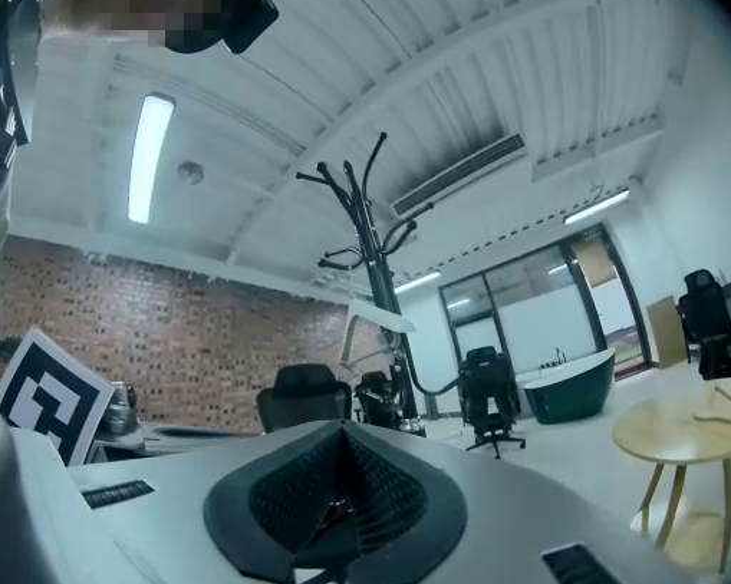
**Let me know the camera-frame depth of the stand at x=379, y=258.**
It's 0.695 m away.

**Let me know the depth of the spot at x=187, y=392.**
It's 2.172 m away.

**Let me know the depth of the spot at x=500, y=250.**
It's 5.195 m away.

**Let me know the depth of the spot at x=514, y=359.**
It's 4.731 m away.

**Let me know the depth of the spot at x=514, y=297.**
It's 5.045 m away.

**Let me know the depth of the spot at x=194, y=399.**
It's 2.208 m away.

